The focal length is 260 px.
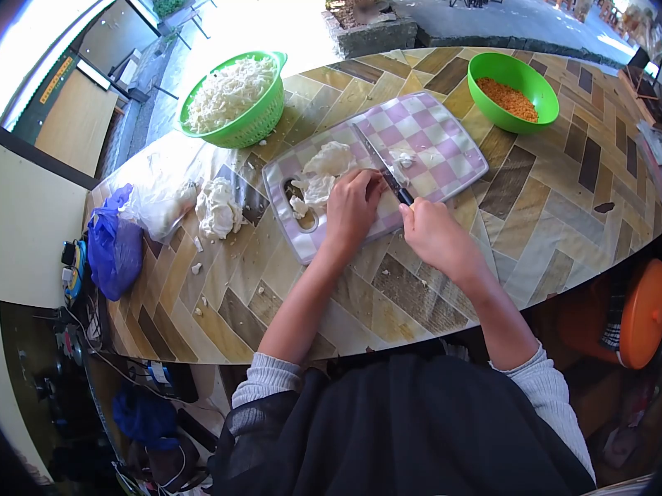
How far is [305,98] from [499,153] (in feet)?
1.329

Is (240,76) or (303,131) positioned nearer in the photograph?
(240,76)

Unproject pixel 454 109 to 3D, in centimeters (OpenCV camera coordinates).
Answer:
(23.4, -26.5, 39.4)

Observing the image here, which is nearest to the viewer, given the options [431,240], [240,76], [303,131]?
[431,240]

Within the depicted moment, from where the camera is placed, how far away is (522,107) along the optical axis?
33.4cm

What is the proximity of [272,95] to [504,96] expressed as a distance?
1.449 feet

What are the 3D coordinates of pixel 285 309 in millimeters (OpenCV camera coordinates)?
(-62, 84, 337)

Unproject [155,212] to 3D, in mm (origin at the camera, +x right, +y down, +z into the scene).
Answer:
(-384, -73, 454)

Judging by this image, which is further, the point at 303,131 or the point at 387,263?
the point at 303,131

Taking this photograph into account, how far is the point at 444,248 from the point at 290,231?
0.787 ft

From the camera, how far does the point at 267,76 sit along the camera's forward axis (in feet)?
1.184

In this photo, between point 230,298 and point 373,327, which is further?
point 230,298

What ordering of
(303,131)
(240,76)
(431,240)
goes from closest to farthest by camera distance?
(431,240) < (240,76) < (303,131)

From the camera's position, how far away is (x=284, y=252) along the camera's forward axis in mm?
414

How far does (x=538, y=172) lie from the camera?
34.0 cm

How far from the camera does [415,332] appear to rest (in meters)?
0.344

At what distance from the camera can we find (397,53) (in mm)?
448

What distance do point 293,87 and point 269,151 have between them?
0.180 m

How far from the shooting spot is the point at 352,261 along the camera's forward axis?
38.6 cm

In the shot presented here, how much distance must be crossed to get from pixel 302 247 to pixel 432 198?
0.215 metres

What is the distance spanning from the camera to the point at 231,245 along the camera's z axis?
17.31 inches

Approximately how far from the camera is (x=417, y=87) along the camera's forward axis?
16.62 inches

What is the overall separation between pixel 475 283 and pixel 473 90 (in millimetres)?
334
